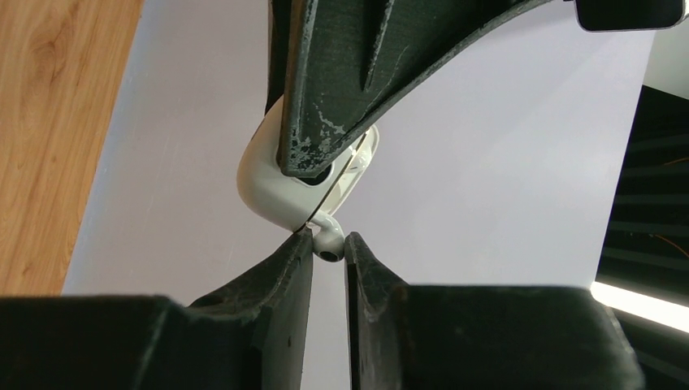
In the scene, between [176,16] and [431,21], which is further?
[176,16]

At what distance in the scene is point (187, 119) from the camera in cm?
58.9

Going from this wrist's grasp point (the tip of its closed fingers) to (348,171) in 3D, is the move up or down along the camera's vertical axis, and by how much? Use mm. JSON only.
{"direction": "up", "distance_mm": 26}

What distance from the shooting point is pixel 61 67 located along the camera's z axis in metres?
0.43

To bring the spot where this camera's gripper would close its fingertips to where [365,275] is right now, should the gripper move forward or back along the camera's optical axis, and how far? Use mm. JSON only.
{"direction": "back", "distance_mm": 58}

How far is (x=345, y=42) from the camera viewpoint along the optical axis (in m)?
0.10

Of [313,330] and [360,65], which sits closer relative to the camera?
[360,65]

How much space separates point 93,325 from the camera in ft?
0.11

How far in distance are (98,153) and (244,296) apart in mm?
595

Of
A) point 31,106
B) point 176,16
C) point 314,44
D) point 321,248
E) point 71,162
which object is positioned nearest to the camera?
point 314,44

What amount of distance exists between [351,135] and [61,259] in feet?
1.99

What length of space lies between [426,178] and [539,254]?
27.4cm

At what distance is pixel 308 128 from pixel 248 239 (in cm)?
52.8

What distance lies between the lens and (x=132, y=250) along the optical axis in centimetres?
57.4

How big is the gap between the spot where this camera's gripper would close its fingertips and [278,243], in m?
0.48

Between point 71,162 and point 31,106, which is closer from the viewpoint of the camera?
point 31,106

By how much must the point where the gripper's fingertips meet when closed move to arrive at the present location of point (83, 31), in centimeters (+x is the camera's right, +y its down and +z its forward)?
(-32.8, -22.7, 29.7)

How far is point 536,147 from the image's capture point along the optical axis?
67.1 cm

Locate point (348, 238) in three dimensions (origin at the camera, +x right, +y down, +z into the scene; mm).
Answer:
(3, 17, 129)

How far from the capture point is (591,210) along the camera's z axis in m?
0.69

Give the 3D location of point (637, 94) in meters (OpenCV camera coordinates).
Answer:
(0.602, -0.200, 0.701)

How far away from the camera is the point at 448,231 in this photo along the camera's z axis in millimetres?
650

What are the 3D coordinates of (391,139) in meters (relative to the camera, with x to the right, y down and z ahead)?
(0.091, -0.097, 0.633)

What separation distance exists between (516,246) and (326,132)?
26.30 inches

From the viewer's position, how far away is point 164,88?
584mm

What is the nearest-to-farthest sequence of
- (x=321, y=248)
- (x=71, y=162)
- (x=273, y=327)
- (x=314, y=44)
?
1. (x=273, y=327)
2. (x=314, y=44)
3. (x=321, y=248)
4. (x=71, y=162)

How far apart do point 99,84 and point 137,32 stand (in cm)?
12.8
